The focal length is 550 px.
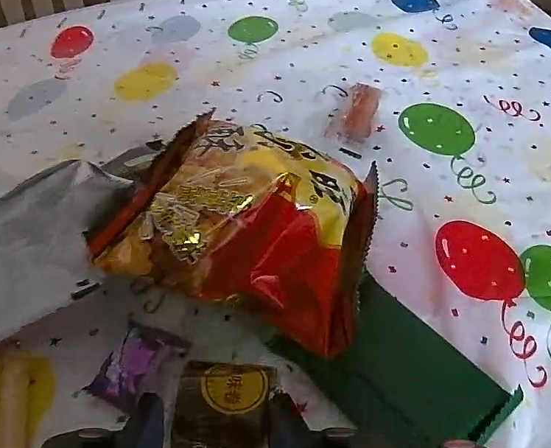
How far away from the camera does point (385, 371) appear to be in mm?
186

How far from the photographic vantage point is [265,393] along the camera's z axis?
14.0 centimetres

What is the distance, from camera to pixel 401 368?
0.612 ft

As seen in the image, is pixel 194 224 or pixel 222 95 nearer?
pixel 194 224

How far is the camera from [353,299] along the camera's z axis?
17.3 cm

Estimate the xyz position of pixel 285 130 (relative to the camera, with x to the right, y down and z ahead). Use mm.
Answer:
(6, -53, 312)

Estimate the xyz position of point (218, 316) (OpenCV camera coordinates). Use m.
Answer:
(-0.023, 0.037, 0.220)

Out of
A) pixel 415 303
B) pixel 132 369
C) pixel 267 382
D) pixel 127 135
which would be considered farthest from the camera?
pixel 127 135

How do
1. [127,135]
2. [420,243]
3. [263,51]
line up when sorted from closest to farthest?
[420,243], [127,135], [263,51]

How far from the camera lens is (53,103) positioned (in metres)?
0.36

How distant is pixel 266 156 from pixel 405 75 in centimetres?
19.3

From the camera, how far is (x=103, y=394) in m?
0.19

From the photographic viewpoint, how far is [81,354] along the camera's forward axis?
208 mm

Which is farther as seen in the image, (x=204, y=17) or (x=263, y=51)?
(x=204, y=17)

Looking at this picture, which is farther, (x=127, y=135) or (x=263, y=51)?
(x=263, y=51)

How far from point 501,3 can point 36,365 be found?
0.45 metres

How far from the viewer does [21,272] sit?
202mm

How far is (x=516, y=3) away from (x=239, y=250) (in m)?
0.40

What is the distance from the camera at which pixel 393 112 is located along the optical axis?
0.32 m

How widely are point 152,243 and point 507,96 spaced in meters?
0.26

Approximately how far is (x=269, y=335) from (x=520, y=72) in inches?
10.57

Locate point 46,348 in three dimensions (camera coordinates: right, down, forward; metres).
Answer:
(-0.095, 0.051, 0.212)

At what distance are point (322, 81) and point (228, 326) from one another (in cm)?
19.2
